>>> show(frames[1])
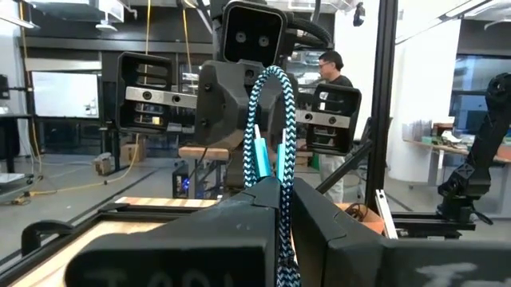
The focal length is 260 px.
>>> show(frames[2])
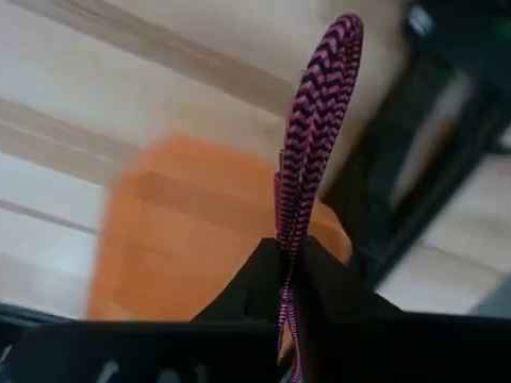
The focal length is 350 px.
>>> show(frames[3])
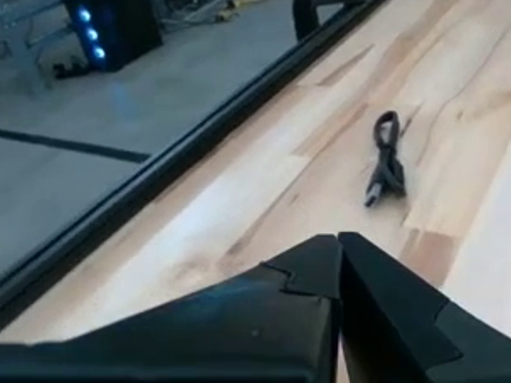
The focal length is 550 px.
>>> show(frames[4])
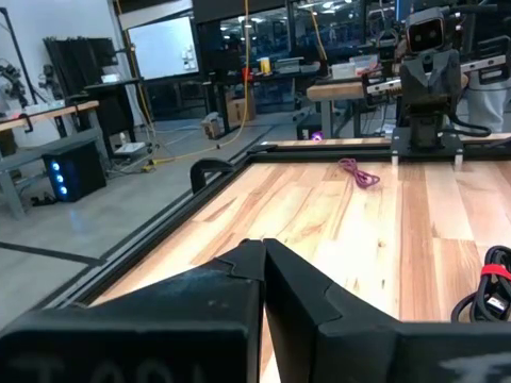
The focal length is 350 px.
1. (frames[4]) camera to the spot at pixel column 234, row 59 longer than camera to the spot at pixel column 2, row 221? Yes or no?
Yes.
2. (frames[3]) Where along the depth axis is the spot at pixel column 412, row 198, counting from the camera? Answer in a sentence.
The range from the camera to the spot at pixel column 412, row 198 is 0.35 metres.
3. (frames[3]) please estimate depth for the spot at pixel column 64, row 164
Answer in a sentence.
The distance from the camera to the spot at pixel column 64, row 164 is 2.45 metres.
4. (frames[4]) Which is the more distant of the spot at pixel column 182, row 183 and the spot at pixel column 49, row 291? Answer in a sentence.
Ranking the spot at pixel column 182, row 183 and the spot at pixel column 49, row 291 by depth, the farther comes out as the spot at pixel column 182, row 183.
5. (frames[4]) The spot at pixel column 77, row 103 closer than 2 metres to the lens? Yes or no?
No.
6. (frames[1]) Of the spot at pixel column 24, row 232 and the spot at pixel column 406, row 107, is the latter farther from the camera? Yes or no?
Yes.
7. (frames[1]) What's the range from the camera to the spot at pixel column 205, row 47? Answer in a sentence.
The distance from the camera to the spot at pixel column 205, row 47 is 4.30 metres.
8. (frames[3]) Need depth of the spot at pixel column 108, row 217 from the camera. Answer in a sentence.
The distance from the camera to the spot at pixel column 108, row 217 is 0.41 metres.
